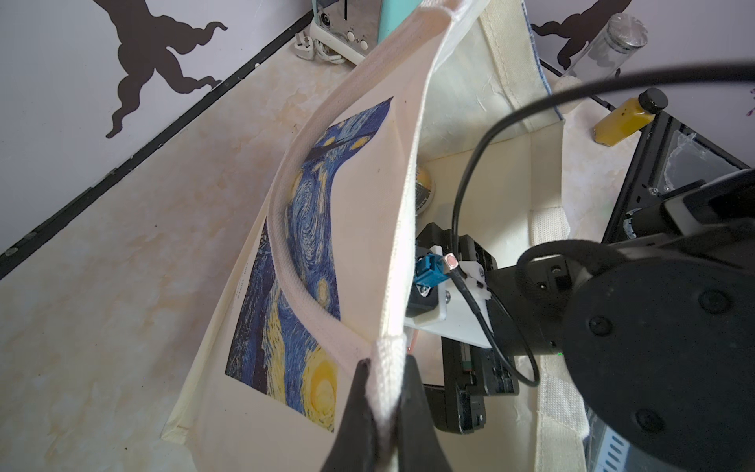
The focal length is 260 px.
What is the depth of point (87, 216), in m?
0.379
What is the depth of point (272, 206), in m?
0.208
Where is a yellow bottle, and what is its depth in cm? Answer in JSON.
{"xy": [633, 115], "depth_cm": 49.0}
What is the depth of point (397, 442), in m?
0.067
